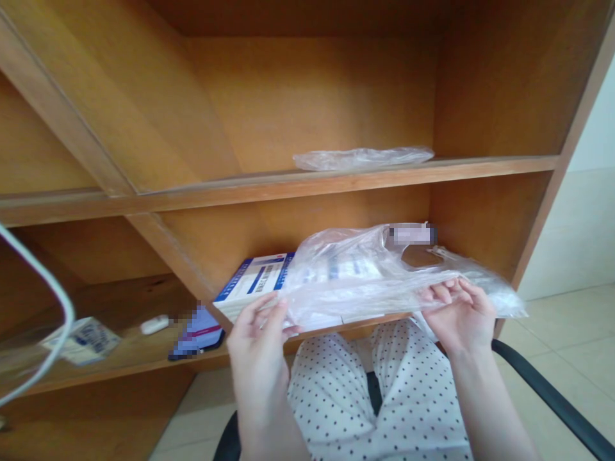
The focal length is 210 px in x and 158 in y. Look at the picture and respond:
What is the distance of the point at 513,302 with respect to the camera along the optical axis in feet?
0.986

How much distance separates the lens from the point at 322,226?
2.146ft

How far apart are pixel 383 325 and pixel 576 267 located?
1.269m

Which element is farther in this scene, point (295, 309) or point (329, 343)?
point (329, 343)

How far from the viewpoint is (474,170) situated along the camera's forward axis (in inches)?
8.77

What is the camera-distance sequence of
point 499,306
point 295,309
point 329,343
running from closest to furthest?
point 295,309, point 499,306, point 329,343

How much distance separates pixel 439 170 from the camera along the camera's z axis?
0.748ft

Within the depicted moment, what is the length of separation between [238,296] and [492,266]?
19.52 inches

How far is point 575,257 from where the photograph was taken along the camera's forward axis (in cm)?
77.6

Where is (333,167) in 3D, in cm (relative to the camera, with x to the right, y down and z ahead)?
(4.3, -13.6, 34.4)

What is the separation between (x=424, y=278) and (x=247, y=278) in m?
0.279

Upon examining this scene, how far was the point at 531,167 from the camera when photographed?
0.216 meters

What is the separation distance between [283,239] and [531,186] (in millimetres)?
615

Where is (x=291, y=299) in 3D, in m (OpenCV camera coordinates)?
(-0.018, 0.110, 0.262)

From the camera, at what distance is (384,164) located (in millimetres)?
314

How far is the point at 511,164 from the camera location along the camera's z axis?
21.5 centimetres

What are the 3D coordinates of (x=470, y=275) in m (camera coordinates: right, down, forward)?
(0.360, 0.134, 0.390)

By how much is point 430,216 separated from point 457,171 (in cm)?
44.7

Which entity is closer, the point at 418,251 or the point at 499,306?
the point at 499,306

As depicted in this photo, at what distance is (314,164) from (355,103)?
32.7cm

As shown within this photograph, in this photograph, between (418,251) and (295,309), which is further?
(418,251)

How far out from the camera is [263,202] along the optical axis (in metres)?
0.620

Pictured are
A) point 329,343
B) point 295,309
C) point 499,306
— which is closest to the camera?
point 295,309
